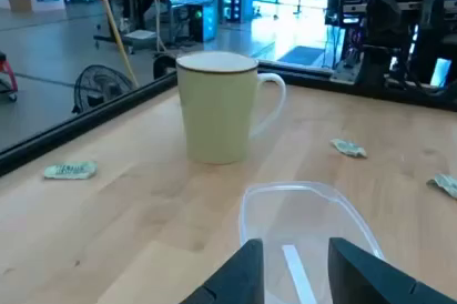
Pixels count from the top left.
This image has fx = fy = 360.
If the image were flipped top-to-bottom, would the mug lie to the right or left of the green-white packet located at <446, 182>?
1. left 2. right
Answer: 1.
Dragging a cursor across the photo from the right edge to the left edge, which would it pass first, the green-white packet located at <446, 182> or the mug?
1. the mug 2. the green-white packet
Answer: 2.
